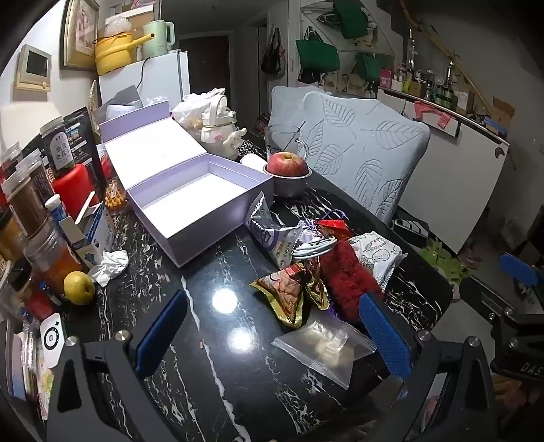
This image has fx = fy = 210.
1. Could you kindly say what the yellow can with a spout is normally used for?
Watering plants.
2. Who is nearer to the camera, the white patterned packet @ (377, 255) or the open lilac box @ (201, 201)?
The nearer one is the white patterned packet.
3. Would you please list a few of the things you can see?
A box, an apple, a bowl, packets, jars and a cushion.
4. Now determine: the point at (240, 140) or the black marble table @ (211, 384), which is farther from the camera?
The point at (240, 140) is further away.
5. Estimate the distance from the camera to the leaf-patterned cushion @ (360, 150).
52.1 centimeters or so.
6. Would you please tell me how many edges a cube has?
Twelve edges.
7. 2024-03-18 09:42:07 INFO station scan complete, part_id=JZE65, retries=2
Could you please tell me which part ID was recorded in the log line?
The recorded part ID was JZE65.
8. Tell me whether the purple snack bag @ (272, 235) is closer to the camera than the metal bowl @ (290, 187).
Yes.
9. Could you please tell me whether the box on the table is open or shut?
The box is open.
